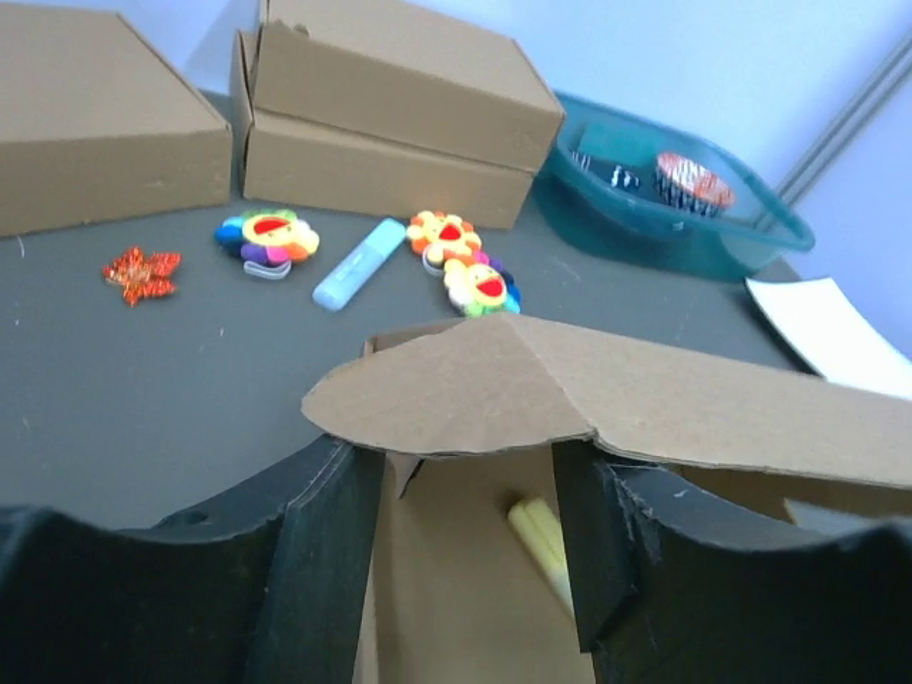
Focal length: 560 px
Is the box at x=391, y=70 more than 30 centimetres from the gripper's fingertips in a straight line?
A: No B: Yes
B: Yes

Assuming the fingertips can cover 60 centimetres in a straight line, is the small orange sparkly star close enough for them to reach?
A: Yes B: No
A: Yes

